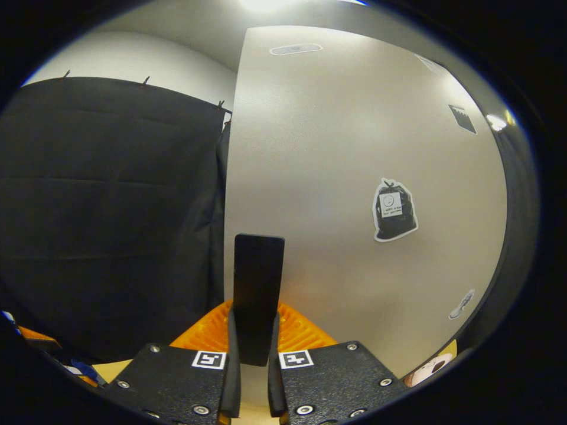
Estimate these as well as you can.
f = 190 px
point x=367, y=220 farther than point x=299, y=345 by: 5.8 centimeters
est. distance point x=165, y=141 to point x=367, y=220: 60.3 centimeters
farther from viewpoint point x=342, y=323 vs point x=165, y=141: point x=165, y=141
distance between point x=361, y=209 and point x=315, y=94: 12.7 centimeters
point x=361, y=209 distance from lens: 13.5 centimeters
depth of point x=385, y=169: 13.2 centimeters
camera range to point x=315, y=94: 14.7 centimeters
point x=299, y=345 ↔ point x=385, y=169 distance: 14.7 centimeters
